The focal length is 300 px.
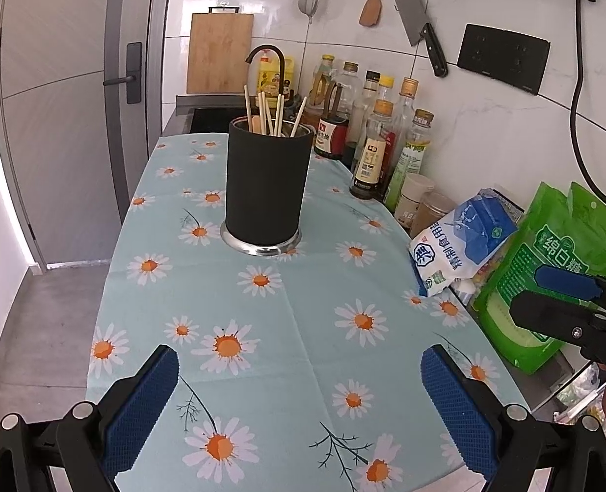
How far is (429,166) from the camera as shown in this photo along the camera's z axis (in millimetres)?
539

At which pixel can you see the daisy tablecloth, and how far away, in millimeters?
(301, 329), 321 millimeters

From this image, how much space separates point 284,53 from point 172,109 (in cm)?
54.7

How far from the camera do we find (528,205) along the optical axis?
339mm

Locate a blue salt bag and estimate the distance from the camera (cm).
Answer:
(462, 241), 39.7 cm

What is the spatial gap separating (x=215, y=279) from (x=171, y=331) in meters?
0.093

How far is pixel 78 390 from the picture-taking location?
3.012 feet

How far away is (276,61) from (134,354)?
1221mm

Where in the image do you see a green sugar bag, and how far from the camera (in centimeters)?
[519,273], 31.2 centimeters

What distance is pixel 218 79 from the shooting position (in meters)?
1.110

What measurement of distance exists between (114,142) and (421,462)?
1.528 meters

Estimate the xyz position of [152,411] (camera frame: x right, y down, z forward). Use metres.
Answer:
(-0.050, 0.054, 0.080)

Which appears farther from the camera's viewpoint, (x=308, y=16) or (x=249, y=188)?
(x=308, y=16)

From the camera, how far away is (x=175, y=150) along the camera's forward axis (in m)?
0.688

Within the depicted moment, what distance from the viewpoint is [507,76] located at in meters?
0.324

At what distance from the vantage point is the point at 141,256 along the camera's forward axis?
14.63 inches

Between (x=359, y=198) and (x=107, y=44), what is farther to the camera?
(x=107, y=44)

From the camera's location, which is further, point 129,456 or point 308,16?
point 308,16

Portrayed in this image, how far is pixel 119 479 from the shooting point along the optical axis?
156mm

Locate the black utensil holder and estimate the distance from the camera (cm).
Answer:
[265,192], 36.6 cm

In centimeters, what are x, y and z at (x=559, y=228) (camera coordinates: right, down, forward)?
(30.4, -2.6, 26.4)
